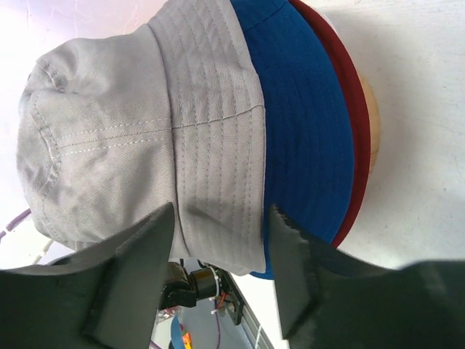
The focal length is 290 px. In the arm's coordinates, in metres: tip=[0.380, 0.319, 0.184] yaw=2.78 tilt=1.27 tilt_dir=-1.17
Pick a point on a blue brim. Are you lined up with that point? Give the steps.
Blue brim: at (309, 176)
Going straight down, the gripper lands at: (226, 209)
Gap right in the image ≈ 0.003 m
Gap up in the image ≈ 0.016 m
Image right, in the arm's axes = (cos(yaw), sin(yaw)) = (cos(2.78), sin(2.78)) = (-0.935, 0.354)
Image up, in the arm's axes = (-sin(yaw), cos(yaw)) = (-0.354, -0.935)
Move = gap right × image right + gap up × image up = 0.003 × (-0.935, 0.354) + 0.016 × (-0.354, -0.935) = (-0.008, -0.014) m
Target = tip + move = (0.380, 0.319) + (-0.008, -0.014) = (0.372, 0.305) m
Distance to move = √((-0.008)² + (-0.014)²) = 0.016 m
Lined up (within 0.02 m)? 0.016 < 0.02, so yes
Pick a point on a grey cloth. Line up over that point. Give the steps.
Grey cloth: at (144, 119)
Going straight down, the gripper lands at: (226, 209)
Gap right in the image ≈ -0.012 m
Gap up in the image ≈ 0.046 m
Image right, in the arm's axes = (cos(yaw), sin(yaw)) = (cos(2.78), sin(2.78)) = (-0.935, 0.354)
Image up, in the arm's axes = (-sin(yaw), cos(yaw)) = (-0.354, -0.935)
Move = gap right × image right + gap up × image up = -0.012 × (-0.935, 0.354) + 0.046 × (-0.354, -0.935) = (-0.005, -0.047) m
Target = tip + move = (0.380, 0.319) + (-0.005, -0.047) = (0.375, 0.272) m
Distance to move = √((-0.005)² + (-0.047)²) = 0.047 m
Lined up before moving (within 0.02 m)? 0.047 ≥ 0.02, so no
